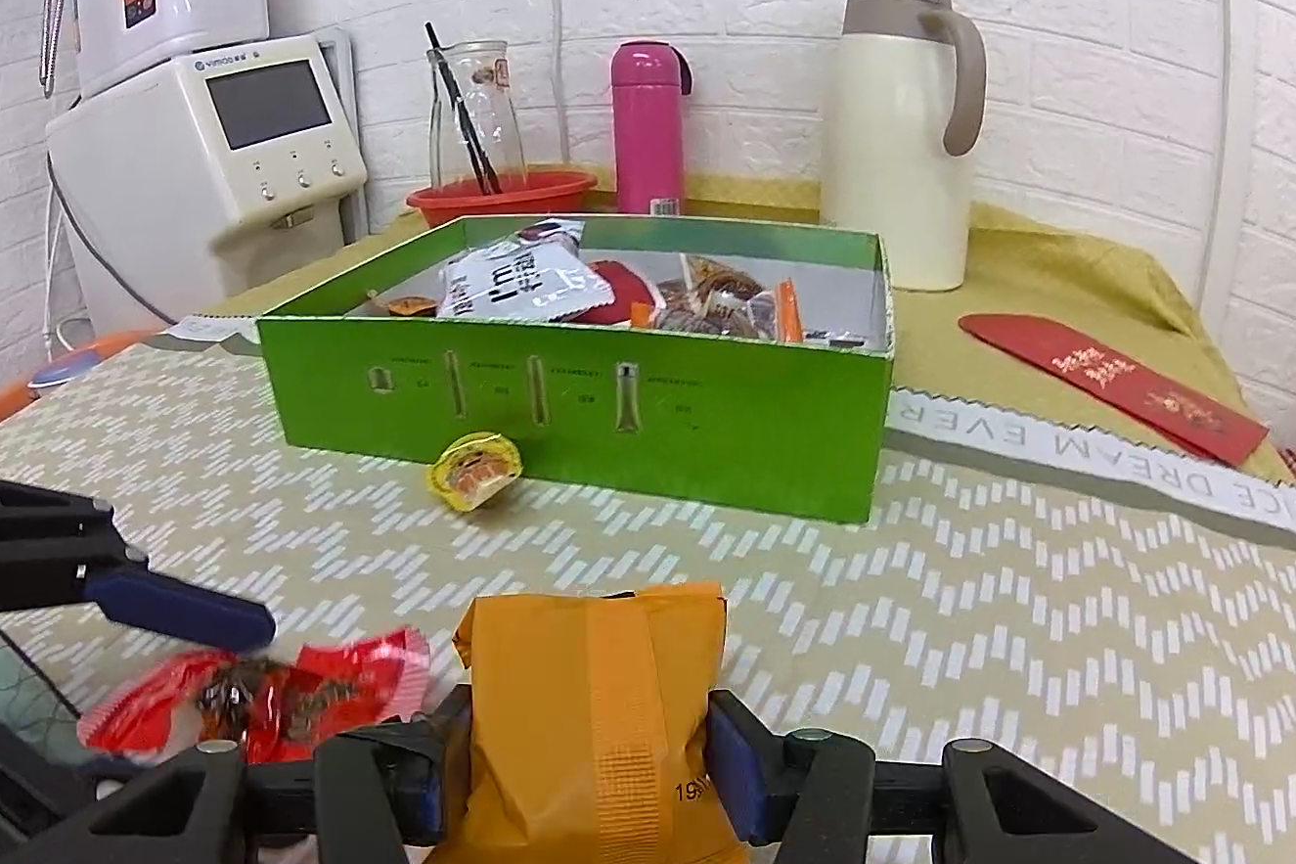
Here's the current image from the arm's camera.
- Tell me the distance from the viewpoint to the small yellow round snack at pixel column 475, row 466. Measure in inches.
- 11.2 in
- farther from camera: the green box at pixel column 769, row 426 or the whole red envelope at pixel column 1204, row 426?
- the whole red envelope
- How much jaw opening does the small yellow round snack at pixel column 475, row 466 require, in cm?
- 3.6 cm
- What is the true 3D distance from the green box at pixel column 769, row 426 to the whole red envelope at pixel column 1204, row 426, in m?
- 0.305 m
